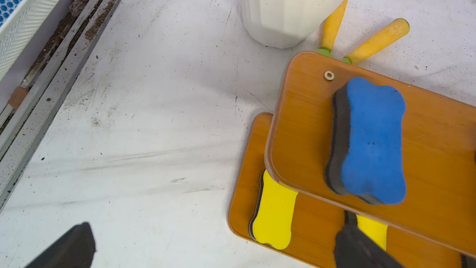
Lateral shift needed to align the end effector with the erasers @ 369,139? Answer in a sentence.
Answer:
For the fingers to line up with the erasers @ 369,139, the hand should shift 3.5 in to the right.
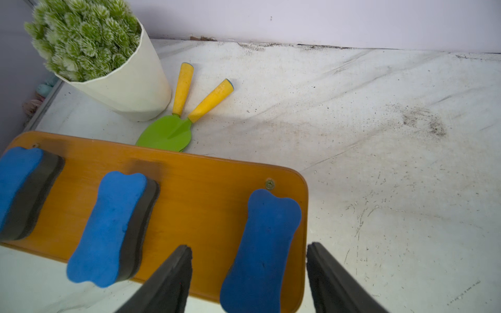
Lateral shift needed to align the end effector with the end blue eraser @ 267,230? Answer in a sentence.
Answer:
For the fingers to line up with the end blue eraser @ 267,230, the hand should shift 0.5 in to the right.
